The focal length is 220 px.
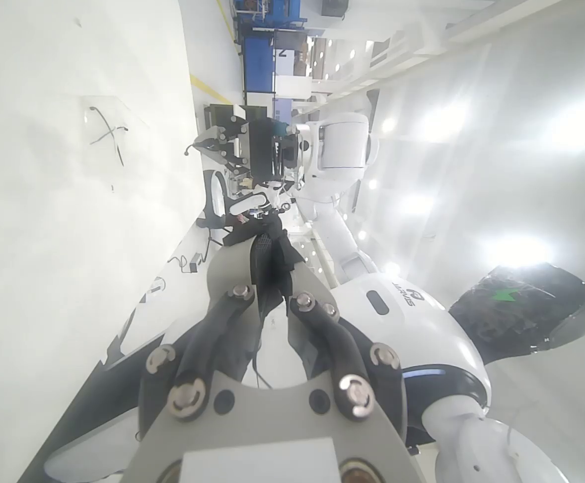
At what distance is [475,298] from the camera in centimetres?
53.3

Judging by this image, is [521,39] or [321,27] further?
[321,27]

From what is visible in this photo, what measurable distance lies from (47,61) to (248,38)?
5.95m

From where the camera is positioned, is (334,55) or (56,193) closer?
(56,193)

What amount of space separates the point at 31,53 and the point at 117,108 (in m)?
0.14

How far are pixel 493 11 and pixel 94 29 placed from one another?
581.6 centimetres

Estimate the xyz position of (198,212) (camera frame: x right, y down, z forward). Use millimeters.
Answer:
(-338, -103, 770)

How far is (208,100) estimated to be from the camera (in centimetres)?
296.4

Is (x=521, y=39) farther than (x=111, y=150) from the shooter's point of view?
Yes

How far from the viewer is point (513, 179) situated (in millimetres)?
3689

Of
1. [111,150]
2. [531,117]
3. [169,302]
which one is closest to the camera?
[111,150]

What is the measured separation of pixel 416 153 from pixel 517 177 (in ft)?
5.94

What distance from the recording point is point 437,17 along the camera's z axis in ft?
13.66

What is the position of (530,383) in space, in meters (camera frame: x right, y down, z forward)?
(3.068, 1.849, 3.087)

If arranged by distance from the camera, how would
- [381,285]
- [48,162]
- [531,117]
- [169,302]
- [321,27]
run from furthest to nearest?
[321,27] → [531,117] → [169,302] → [381,285] → [48,162]

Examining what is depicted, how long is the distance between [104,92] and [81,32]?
0.07 metres

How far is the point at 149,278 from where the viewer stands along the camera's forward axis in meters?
0.45

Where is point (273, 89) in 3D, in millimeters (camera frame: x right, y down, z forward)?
(-476, -3552, 5221)

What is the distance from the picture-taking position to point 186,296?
91.45 inches

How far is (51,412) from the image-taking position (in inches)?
9.16

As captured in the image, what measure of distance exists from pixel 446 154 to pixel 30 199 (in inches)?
220.54

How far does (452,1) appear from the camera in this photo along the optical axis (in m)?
4.04

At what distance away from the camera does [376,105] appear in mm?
5772
